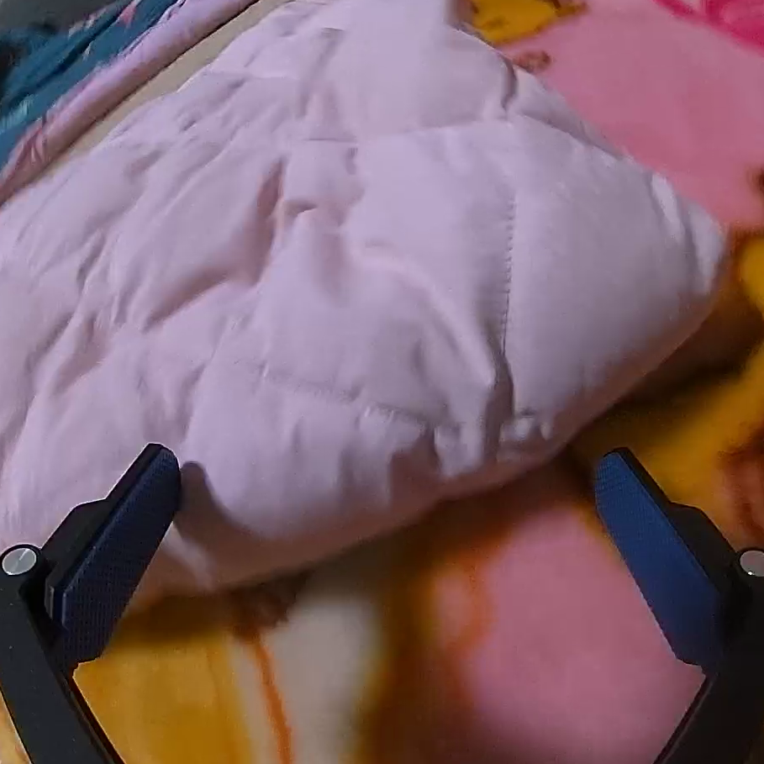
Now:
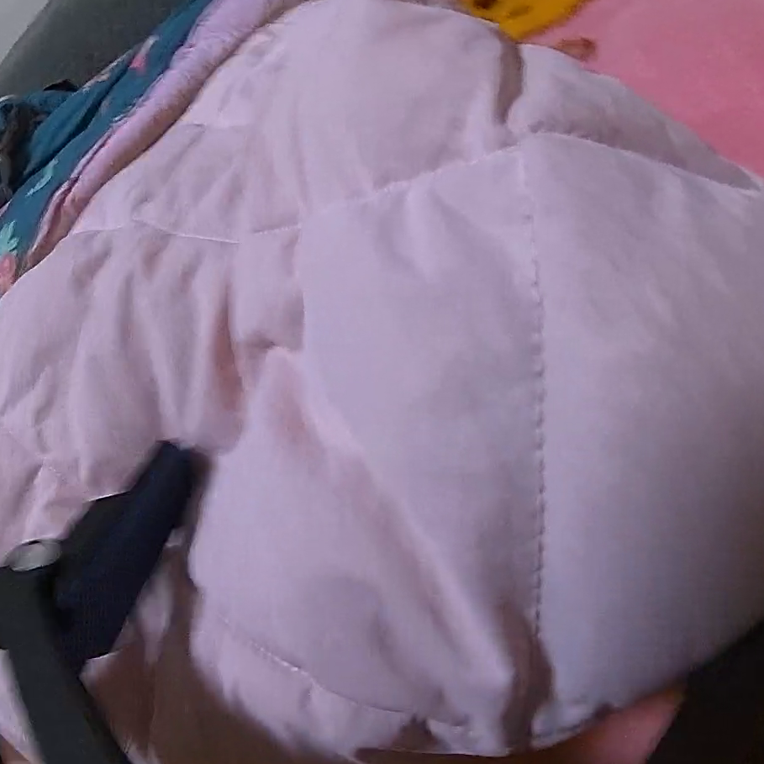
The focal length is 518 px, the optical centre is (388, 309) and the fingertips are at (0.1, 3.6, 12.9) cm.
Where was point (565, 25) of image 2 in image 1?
[531, 40]
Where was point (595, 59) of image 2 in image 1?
[549, 70]
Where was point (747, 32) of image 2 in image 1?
[675, 67]
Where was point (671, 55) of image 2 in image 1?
[609, 75]
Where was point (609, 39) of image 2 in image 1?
[564, 57]
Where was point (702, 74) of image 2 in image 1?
[629, 92]
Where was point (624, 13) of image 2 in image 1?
[580, 37]
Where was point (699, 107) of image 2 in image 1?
[620, 117]
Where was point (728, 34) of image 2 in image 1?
[658, 66]
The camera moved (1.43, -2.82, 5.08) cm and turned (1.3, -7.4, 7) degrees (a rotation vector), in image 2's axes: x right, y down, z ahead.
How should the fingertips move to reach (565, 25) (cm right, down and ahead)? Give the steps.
Same point in image 1: (531, 40)
Lens distortion: too large to triangulate
Depth by eye ≈ 21.8 cm
Right of the camera ≈ 8.8 cm
Down from the camera ≈ -14.1 cm
From the fingertips = (right, down, depth) - fingertips = (8.8, -14.1, 21.8) - (0.1, 3.6, 12.9) = (8.7, -17.7, 8.9) cm
Between the fingers? no
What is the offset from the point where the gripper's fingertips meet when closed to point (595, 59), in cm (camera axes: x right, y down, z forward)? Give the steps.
Same point in image 1: (549, 70)
Lens distortion: too large to triangulate
Depth by eye ≈ 18.7 cm
Right of the camera ≈ 8.7 cm
Down from the camera ≈ -10.5 cm
From the fingertips = (right, down, depth) - fingertips = (8.7, -10.5, 18.7) - (0.1, 3.6, 12.9) = (8.6, -14.1, 5.8) cm
Between the fingers? no
